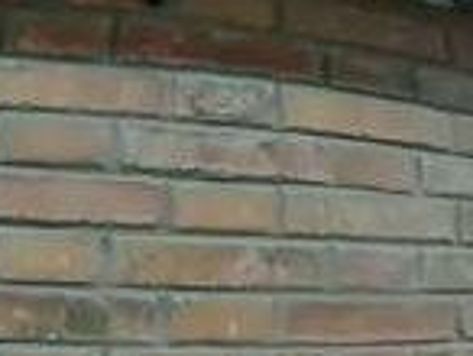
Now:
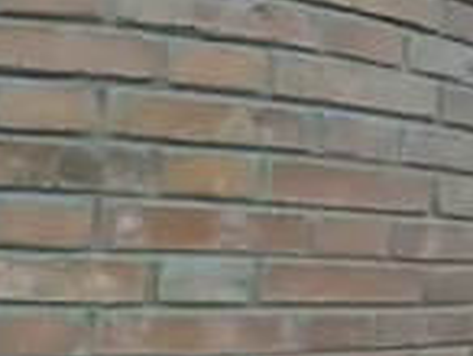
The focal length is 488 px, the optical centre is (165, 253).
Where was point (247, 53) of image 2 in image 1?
[256, 192]
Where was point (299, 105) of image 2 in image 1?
[312, 240]
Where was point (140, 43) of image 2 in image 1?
[145, 188]
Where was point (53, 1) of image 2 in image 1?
[56, 148]
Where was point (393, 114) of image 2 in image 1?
[409, 241]
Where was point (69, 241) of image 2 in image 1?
out of view
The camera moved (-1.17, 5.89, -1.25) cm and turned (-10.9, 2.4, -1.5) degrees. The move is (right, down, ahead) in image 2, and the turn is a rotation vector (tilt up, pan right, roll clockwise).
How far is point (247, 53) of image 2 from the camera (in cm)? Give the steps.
Same point in image 1: (256, 192)
Lens distortion: too large to triangulate
Depth by eye ≈ 50.7 cm
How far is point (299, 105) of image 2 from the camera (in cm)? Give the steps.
Same point in image 1: (312, 240)
Lens distortion: too large to triangulate
Depth by eye ≈ 52.9 cm
